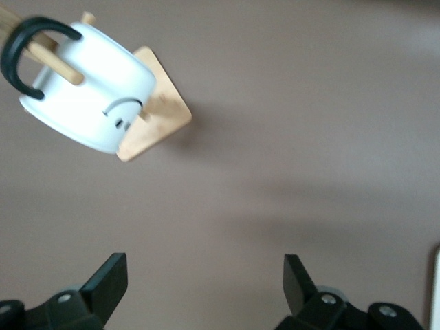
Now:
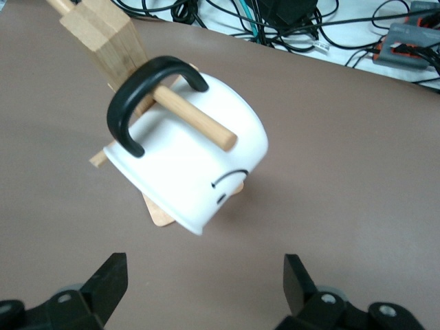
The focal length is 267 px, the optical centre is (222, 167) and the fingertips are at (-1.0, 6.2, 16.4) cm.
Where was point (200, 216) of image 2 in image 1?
[106, 139]
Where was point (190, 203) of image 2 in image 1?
[94, 130]
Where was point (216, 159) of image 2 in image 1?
[99, 92]
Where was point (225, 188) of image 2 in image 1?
[119, 114]
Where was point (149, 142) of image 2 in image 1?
[47, 87]
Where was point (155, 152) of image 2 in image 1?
[53, 95]
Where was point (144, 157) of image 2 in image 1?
[46, 100]
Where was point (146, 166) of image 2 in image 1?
[51, 106]
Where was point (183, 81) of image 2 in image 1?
[64, 33]
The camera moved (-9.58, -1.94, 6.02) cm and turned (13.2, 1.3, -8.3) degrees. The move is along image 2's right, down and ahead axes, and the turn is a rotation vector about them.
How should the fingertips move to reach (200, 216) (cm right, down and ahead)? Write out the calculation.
Same point in image 1: (106, 139)
Lens distortion: small
With the camera's turn undone = (106, 139) rotated by (-13.2, -1.3, 8.3) degrees = (100, 184)
Shift in x = 100 - 200 = -100 px
Pixels from centre = 100 - 222 = -122 px
Depth = (focal length × move right - pixels from centre × move ahead) / shift = (267 × (-9.58) - (-122) × 6.02) / (-100) = (-2557.86 - (-734.44)) / (-100) = -1823.42 / (-100) = 18.2 cm
Right of the camera = (x - centre x) × depth / focal length = (200 - 222) × 18.2 / 267 = -1.5 cm
Down from the camera = (y - centre y) × depth / focal length = (216 - 167) × 18.2 / 267 = 3.3 cm
From the fingertips = (right, down, depth) - fingertips = (-1.5, 3.3, 18.2) - (-1.0, 6.2, 16.4) = (-0.5, -2.9, 1.8) cm
Between the fingers? no
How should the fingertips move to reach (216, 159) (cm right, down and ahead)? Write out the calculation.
Same point in image 1: (99, 92)
Lens distortion: small
With the camera's turn undone = (99, 92) rotated by (-13.2, -1.3, 8.3) degrees = (105, 138)
Shift in x = 105 - 216 = -111 px
Pixels from centre = 105 - 222 = -117 px
Depth = (focal length × move right - pixels from centre × move ahead) / shift = (267 × (-9.58) - (-117) × 6.02) / (-111) = (-2557.86 - (-704.34)) / (-111) = -1853.52 / (-111) = 16.7 cm
Right of the camera = (x - centre x) × depth / focal length = (216 - 222) × 16.7 / 267 = -0.4 cm
Down from the camera = (y - centre y) × depth / focal length = (159 - 167) × 16.7 / 267 = -0.5 cm
From the fingertips = (right, down, depth) - fingertips = (-0.4, -0.5, 16.7) - (-1.0, 6.2, 16.4) = (0.6, -6.7, 0.3) cm
Between the fingers? no
